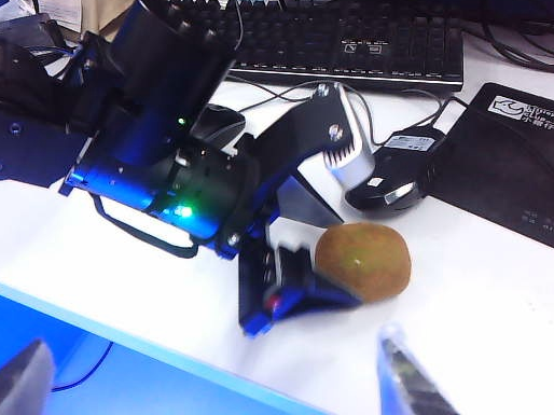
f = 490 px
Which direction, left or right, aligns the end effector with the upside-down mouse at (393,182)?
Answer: Right
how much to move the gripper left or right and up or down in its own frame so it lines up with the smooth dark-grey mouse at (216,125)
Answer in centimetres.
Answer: Left: 4.4 cm and down: 15.5 cm
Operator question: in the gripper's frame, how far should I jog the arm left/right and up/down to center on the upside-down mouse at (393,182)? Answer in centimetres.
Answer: Right: 11.6 cm and down: 15.3 cm
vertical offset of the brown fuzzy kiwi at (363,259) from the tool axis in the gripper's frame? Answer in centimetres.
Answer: Down: 16.6 cm
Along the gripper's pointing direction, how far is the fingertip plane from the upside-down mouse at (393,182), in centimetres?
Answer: Approximately 27.8 cm
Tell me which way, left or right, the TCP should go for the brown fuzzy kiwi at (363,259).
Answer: Right
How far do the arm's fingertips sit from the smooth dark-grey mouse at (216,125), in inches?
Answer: Approximately 16.3 in
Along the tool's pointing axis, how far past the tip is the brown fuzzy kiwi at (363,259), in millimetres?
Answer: Approximately 200 mm
